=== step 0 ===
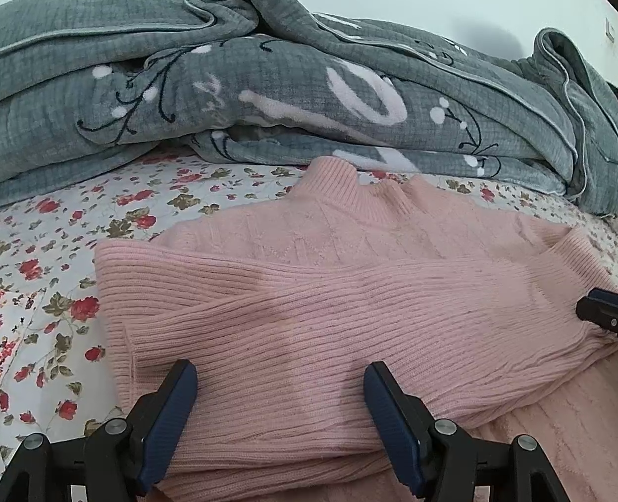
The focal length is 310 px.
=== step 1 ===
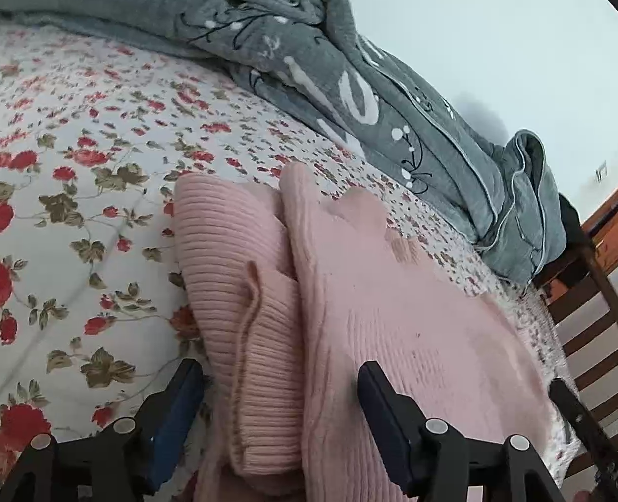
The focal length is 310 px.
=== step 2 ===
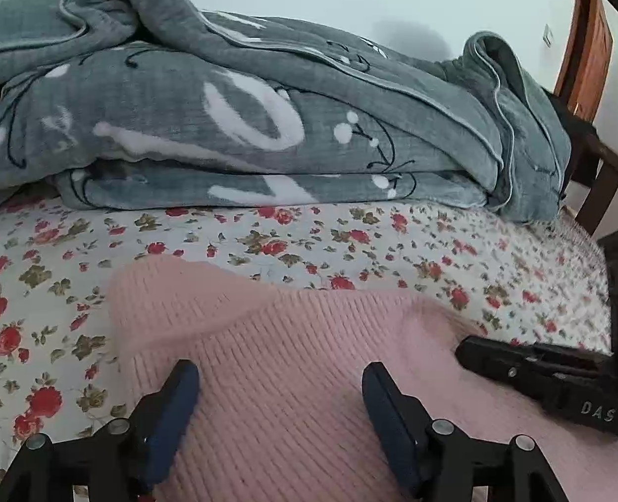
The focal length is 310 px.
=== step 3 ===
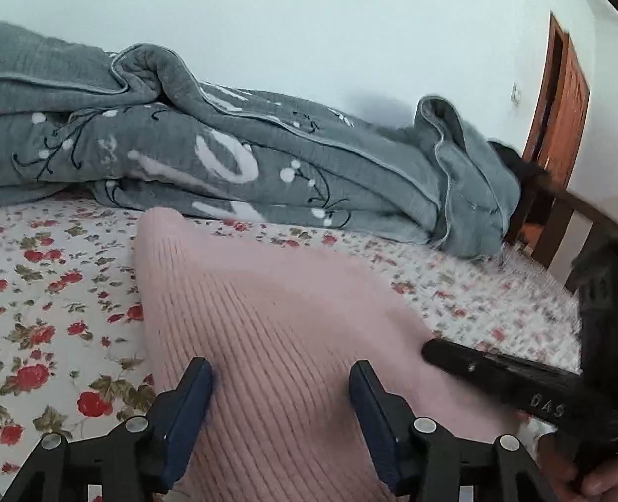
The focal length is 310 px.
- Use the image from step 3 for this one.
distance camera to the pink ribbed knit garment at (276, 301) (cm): 15
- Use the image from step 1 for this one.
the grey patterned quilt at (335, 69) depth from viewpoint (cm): 39
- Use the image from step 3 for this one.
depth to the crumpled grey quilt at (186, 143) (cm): 34
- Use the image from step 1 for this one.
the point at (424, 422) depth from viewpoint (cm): 7
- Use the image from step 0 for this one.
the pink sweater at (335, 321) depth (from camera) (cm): 13
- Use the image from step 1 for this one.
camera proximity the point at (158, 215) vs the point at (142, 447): point at (142, 447)
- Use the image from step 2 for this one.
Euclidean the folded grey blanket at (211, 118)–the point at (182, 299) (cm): 14
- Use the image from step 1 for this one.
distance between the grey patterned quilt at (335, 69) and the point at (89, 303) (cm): 43
